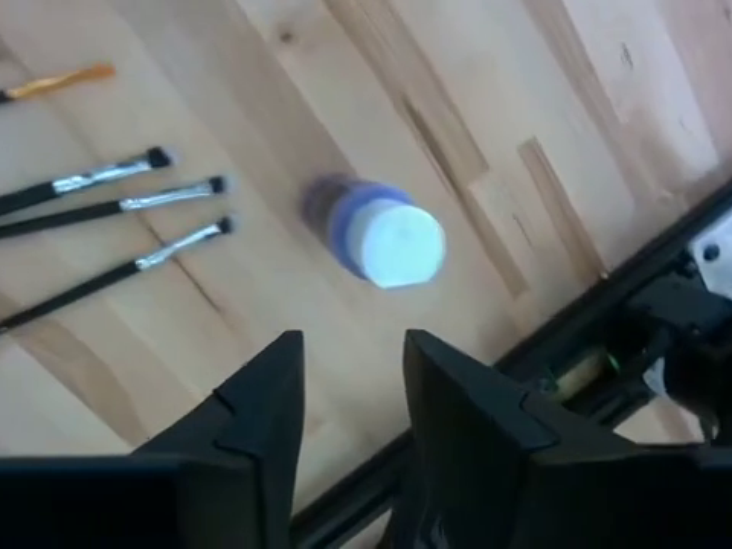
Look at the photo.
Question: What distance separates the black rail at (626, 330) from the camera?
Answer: 276 mm

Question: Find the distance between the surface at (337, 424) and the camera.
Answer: 279 mm

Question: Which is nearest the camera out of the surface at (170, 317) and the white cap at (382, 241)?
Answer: The white cap at (382, 241)

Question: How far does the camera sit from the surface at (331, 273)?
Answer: 254 mm

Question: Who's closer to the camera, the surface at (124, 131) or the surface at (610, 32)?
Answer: The surface at (124, 131)

